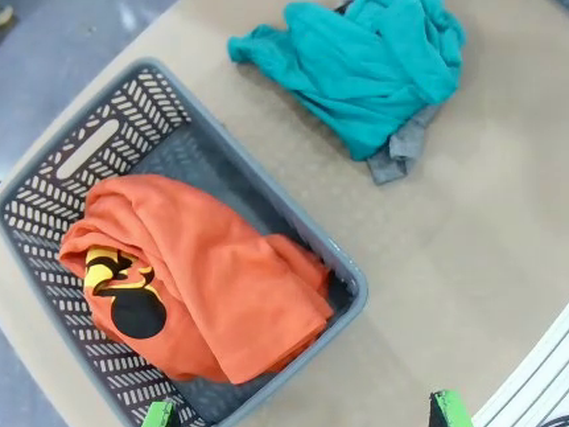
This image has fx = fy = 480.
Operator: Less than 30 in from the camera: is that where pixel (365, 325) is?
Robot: yes
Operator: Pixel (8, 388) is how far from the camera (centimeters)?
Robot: Depth: 143.3 cm.
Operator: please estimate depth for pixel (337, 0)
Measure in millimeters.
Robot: Approximately 549 mm.
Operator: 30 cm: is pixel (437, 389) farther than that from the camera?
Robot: yes
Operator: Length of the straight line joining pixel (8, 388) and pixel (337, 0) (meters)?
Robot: About 1.631 m apart.
